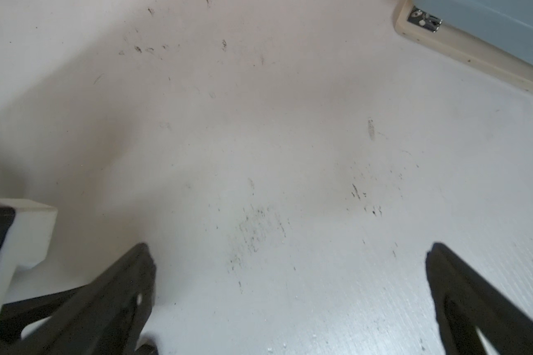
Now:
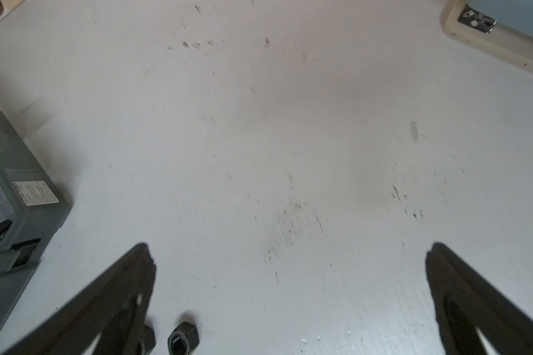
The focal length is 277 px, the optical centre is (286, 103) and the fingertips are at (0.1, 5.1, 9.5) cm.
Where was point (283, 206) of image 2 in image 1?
[245, 212]
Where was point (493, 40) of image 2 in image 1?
[440, 38]
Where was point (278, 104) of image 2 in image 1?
[238, 109]
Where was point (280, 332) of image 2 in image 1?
[245, 343]
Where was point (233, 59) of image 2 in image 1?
[189, 63]
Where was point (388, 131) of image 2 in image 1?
[347, 131]
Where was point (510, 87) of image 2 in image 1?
[457, 82]
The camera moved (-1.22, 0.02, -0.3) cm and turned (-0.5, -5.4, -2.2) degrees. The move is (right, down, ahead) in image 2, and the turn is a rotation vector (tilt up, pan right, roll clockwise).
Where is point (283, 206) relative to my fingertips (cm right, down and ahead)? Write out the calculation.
Same point in image 1: (245, 212)
Lens distortion: small
With the camera's turn undone = (245, 212) rotated by (0.5, 5.4, 2.2) degrees = (267, 207)
Parallax in x = 267 - 283 = -16 px
Pixels from centre = 267 - 286 = -19 px
Depth = (focal length * move right - pixels from centre * move ahead) / parallax = (277 * (-1.22) - (-19) * (-0.3)) / (-16) = (-337.94 - 5.7) / (-16) = -343.64 / (-16) = 21.5 cm
Right of the camera: about -0.3 cm
Down from the camera: about 7.5 cm
From the fingertips = (right, down, depth) - fingertips = (-0.3, 7.5, 21.5) - (0.1, 5.1, 9.5) = (-0.4, 2.4, 12.0) cm
If I closed now, would that point be between the fingertips? no
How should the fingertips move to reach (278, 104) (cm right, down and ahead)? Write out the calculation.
Same point in image 1: (238, 109)
Lens distortion: small
With the camera's turn undone = (238, 109) rotated by (0.5, 5.4, 2.2) degrees = (264, 105)
Parallax in x = 264 - 278 = -14 px
Pixels from centre = 264 - 286 = -22 px
Depth = (focal length * move right - pixels from centre * move ahead) / parallax = (277 * (-1.22) - (-22) * (-0.3)) / (-14) = (-337.94 - 6.6) / (-14) = -344.54 / (-14) = 24.6 cm
Right of the camera = (x - centre x) * depth / focal length = (278 - 286) * 24.6 / 277 = -0.7 cm
Down from the camera = (y - centre y) * depth / focal length = (104 - 103) * 24.6 / 277 = 0.1 cm
From the fingertips = (right, down, depth) - fingertips = (-0.7, 0.1, 24.6) - (0.1, 5.1, 9.5) = (-0.8, -5.0, 15.1) cm
If I closed now, would that point be between the fingertips? no
